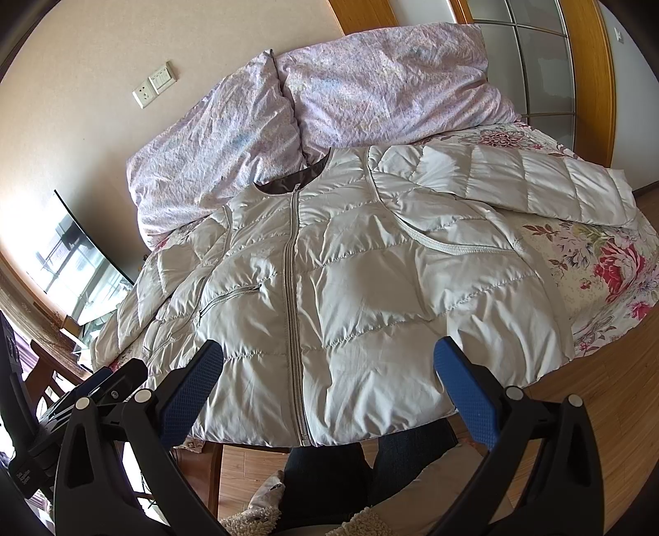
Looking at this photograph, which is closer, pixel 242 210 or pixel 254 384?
pixel 254 384

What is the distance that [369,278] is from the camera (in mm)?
272

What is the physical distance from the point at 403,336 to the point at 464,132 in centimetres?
54.5

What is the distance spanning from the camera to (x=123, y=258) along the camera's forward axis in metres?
0.984

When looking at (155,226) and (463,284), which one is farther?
(155,226)

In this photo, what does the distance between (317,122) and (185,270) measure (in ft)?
1.501

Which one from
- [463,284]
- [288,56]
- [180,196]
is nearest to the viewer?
[463,284]

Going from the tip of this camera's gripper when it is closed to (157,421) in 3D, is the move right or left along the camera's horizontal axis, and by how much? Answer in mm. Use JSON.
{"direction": "left", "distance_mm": 56}

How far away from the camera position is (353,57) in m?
0.455

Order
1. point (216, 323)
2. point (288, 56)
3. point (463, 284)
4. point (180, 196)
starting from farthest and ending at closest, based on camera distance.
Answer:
1. point (180, 196)
2. point (288, 56)
3. point (216, 323)
4. point (463, 284)

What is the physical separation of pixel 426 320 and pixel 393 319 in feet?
0.108

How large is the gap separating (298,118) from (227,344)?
565 millimetres

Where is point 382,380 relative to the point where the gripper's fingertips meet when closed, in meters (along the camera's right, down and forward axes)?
(0.043, 0.057, 0.066)

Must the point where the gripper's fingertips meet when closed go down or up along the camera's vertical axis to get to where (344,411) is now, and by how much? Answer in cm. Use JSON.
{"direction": "down", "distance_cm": 9.0}

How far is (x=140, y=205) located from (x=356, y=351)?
0.869 metres

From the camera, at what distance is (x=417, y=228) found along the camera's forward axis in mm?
300

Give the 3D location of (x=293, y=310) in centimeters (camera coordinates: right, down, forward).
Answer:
(-4.0, 4.8, 28.9)

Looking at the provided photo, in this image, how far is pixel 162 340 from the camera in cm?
33.6

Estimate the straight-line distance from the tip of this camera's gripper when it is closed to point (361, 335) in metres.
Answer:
0.113

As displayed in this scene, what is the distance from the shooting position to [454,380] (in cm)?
8.5

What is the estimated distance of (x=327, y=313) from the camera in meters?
0.266

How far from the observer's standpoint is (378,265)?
0.284 metres

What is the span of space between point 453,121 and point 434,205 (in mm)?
357

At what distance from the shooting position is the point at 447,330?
211 mm

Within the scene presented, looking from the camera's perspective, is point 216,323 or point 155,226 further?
point 155,226

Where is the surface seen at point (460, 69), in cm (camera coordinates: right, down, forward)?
(33.9, -51.4, 43.5)

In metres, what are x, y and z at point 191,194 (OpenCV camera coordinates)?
(-0.398, -0.215, 0.637)
